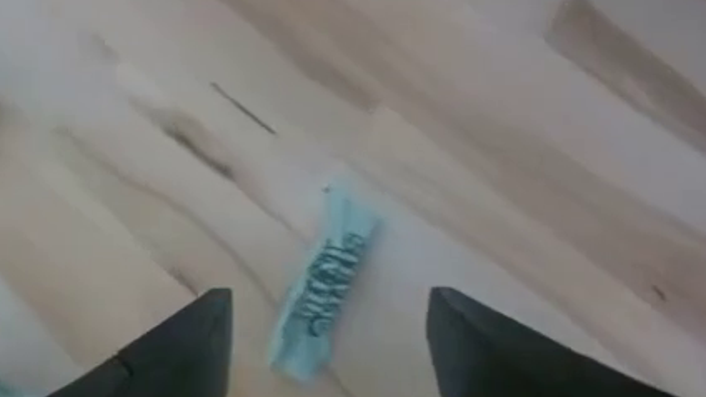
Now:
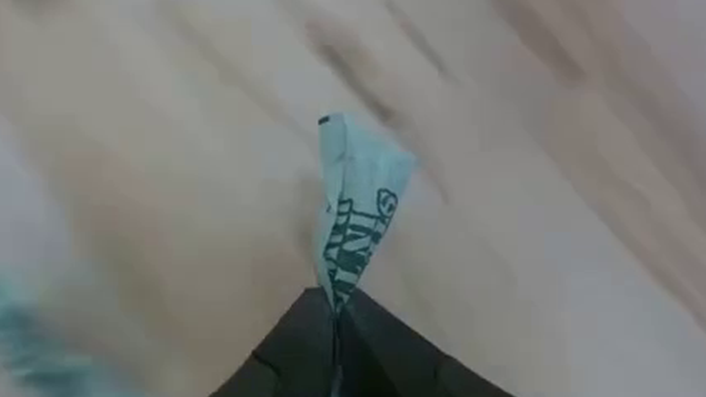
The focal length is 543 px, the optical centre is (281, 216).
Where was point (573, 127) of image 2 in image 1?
[376, 145]
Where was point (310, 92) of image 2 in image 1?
[170, 169]
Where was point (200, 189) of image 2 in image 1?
[103, 259]
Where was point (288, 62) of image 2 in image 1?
[151, 151]
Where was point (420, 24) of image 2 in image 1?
[242, 97]
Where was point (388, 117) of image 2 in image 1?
[229, 173]
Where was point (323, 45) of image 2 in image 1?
[174, 132]
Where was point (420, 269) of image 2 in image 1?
[273, 285]
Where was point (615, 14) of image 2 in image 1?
[393, 48]
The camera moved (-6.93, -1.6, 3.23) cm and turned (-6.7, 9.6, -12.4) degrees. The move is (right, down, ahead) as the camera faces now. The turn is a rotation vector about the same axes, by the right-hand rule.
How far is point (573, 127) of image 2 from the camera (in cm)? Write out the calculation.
In image 1: (376, 145)
Lens distortion: small
Corrected for the turn = (376, 145) rotated by (6.7, -9.6, 12.4) degrees = (306, 94)
Shift in x = 306 − 573 = -267 px
Pixels from centre = 306 − 281 = 25 px
Depth = (focal length × move right − pixels from centre × move ahead) ÷ shift = (543 × (-6.93) − 25 × 3.23) ÷ (-267) = (-3762.99 − 80.75) ÷ (-267) = -3843.74 ÷ (-267) = 14.4 cm
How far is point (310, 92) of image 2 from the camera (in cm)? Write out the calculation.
In image 1: (170, 169)
Lens distortion: small
Corrected for the turn = (170, 169) rotated by (6.7, -9.6, 12.4) degrees = (89, 66)
Shift in x = 89 − 310 = -221 px
Pixels from centre = 89 − 281 = -192 px
Depth = (focal length × move right − pixels from centre × move ahead) ÷ shift = (543 × (-6.93) − (-192) × 3.23) ÷ (-221) = (-3762.99 − (-620.16)) ÷ (-221) = -3142.83 ÷ (-221) = 14.2 cm
